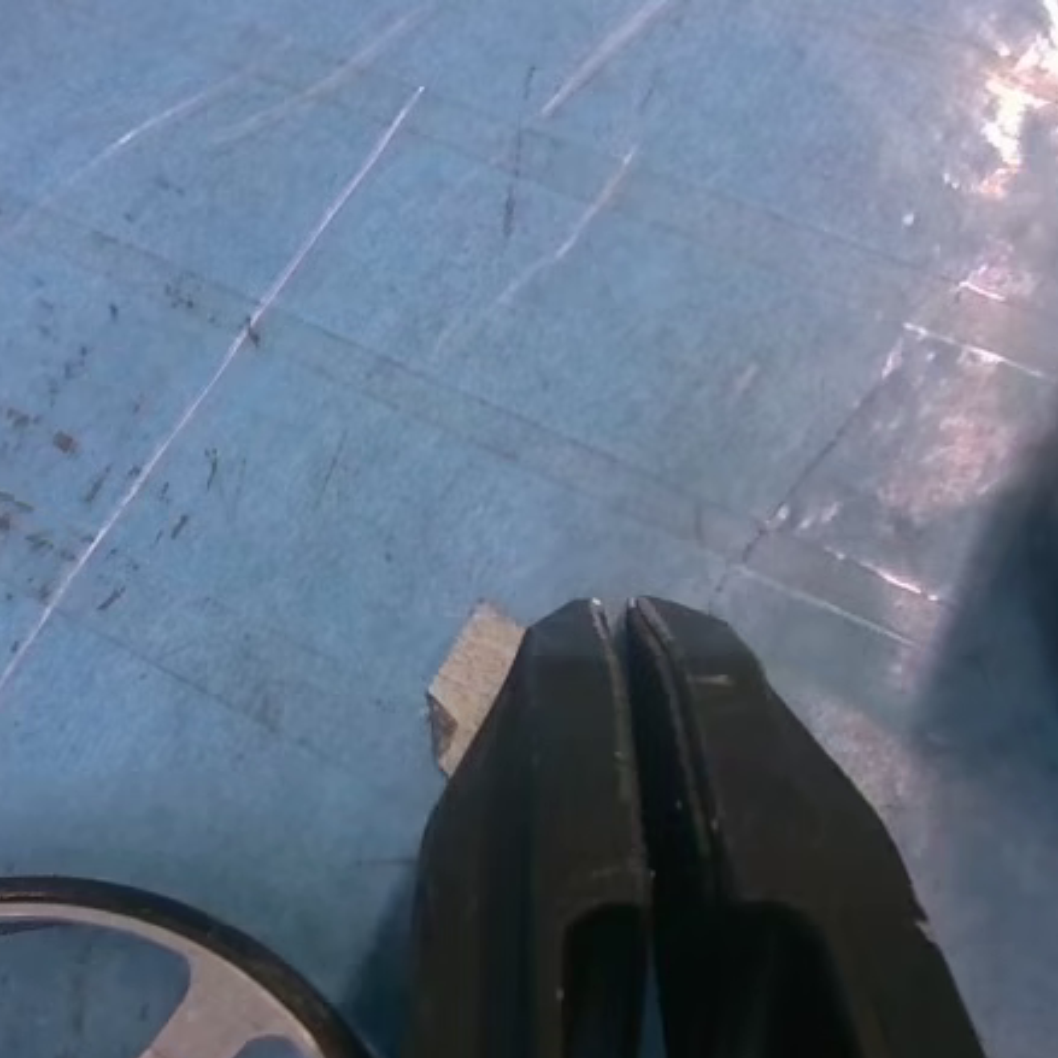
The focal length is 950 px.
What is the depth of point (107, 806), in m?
0.104
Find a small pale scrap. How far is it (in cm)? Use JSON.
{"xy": [463, 688], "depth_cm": 10.6}
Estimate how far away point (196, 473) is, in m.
0.117
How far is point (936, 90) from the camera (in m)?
0.131
